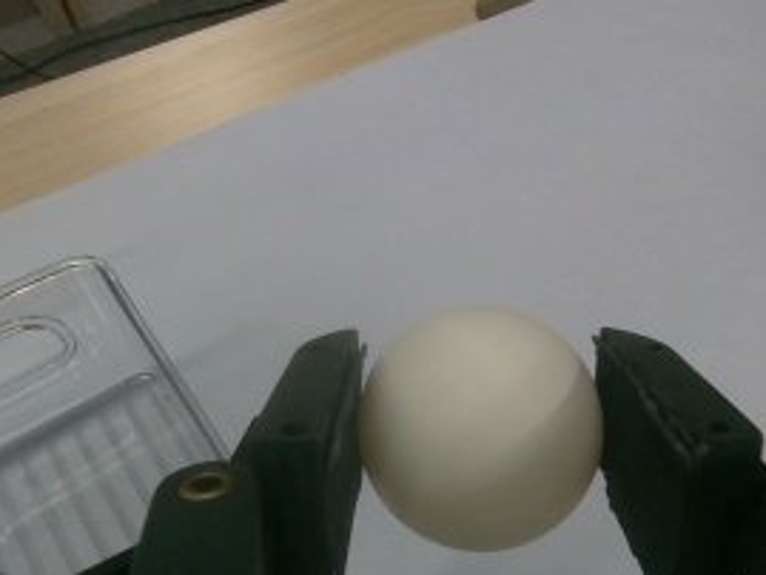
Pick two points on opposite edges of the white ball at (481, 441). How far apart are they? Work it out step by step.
Physical size ≈ 3.4 cm
Edge pixels: (481, 308), (481, 547)
Size in the image = 547 − 308 = 239 px
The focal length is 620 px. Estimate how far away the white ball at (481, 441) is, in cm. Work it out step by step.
Depth = focal length × physical size / size in the image = 620 × 3.4 / 239 = 8.8 cm
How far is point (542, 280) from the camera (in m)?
0.294
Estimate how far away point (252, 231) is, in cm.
28.9
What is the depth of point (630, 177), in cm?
33.4
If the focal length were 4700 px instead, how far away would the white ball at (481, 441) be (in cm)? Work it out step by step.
Depth = focal length × physical size / size in the image = 4700 × 3.4 / 239 = 66.9 cm
